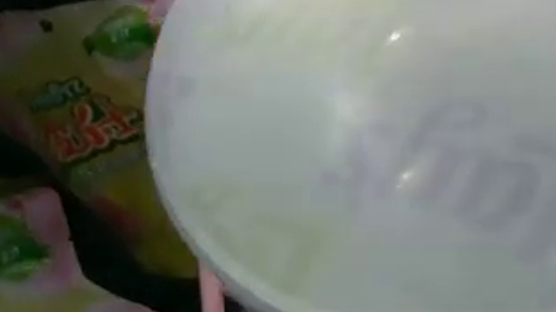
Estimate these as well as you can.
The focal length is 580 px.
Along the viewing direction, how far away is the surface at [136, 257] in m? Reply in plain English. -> From the lens, the surface at [136, 257] is about 0.442 m away.
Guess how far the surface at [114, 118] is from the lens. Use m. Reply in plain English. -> The distance between the lens and the surface at [114, 118] is 0.371 m.
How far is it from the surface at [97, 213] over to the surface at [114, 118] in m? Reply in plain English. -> Straight-line distance, the surface at [97, 213] to the surface at [114, 118]: 0.082 m.
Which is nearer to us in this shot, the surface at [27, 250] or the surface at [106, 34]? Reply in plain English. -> For the surface at [27, 250] versus the surface at [106, 34], closer to the camera is the surface at [27, 250].
